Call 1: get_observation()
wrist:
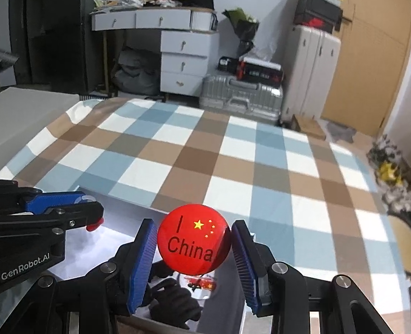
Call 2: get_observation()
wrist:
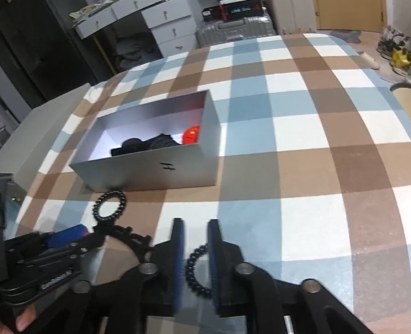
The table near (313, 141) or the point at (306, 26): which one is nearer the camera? the table near (313, 141)
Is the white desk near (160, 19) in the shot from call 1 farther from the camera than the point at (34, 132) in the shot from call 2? yes
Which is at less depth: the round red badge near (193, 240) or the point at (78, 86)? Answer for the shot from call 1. the round red badge near (193, 240)
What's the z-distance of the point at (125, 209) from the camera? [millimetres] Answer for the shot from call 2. 255 millimeters
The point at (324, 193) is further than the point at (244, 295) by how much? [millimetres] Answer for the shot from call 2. 124 millimeters
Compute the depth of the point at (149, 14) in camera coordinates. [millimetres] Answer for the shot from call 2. 1236 millimeters
